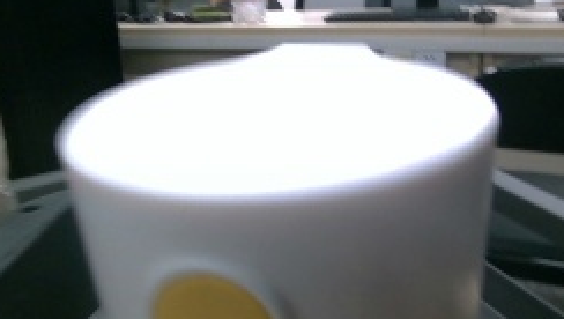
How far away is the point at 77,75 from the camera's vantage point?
142.9 centimetres

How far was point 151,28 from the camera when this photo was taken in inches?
63.89

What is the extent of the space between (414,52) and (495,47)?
0.210 meters

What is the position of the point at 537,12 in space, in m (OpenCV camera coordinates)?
(0.763, -0.438, 1.493)

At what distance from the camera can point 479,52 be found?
1.334 meters

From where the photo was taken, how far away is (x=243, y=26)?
1.565 metres

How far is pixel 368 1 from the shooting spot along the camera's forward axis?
2.104 metres

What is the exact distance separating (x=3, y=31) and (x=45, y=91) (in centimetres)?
18.4

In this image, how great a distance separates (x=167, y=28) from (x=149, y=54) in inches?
4.53

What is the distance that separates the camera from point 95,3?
137.8 cm

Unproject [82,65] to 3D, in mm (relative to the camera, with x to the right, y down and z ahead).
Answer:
(-557, -261, 1421)

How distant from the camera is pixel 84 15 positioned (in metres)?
1.383

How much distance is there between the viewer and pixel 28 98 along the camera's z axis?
1438 millimetres

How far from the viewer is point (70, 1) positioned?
1372 mm

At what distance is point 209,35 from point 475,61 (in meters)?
0.782

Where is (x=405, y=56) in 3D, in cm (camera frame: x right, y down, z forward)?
(34.8, -28.9, 141.8)

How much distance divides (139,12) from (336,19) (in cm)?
86.7
